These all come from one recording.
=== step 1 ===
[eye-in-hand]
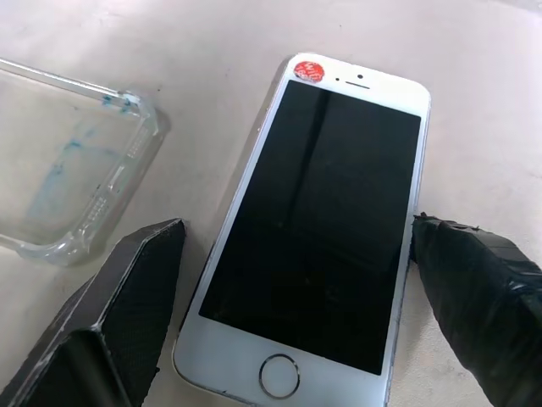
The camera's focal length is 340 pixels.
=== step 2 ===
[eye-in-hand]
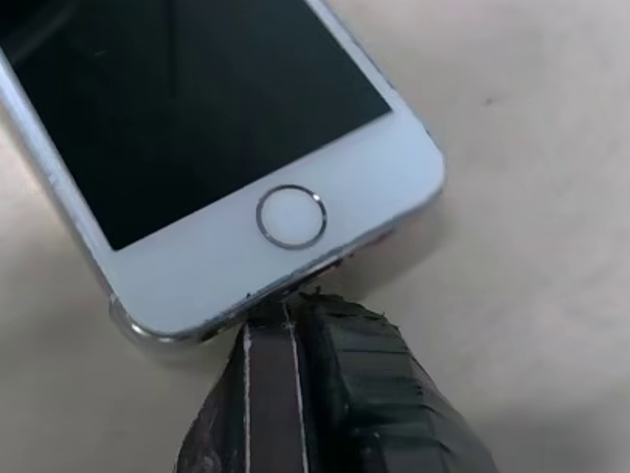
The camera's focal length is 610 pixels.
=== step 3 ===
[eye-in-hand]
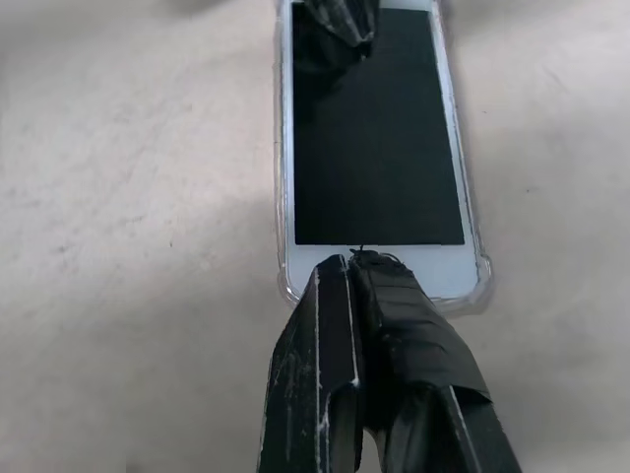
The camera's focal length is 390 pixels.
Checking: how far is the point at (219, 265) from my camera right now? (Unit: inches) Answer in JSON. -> {"answer_in": 4.6}
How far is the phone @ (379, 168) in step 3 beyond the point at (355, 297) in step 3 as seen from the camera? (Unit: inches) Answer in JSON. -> {"answer_in": 1.8}
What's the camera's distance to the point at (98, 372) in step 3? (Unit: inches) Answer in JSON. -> {"answer_in": 4.3}
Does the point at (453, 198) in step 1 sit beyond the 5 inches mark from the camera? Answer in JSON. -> {"answer": false}
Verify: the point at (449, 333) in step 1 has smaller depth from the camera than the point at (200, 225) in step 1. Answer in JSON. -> {"answer": true}
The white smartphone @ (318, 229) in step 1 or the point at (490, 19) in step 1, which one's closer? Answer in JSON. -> {"answer": "white smartphone @ (318, 229) in step 1"}
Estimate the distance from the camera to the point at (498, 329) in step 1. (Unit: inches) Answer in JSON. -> {"answer_in": 2.5}
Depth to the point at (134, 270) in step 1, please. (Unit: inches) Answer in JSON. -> {"answer_in": 2.6}
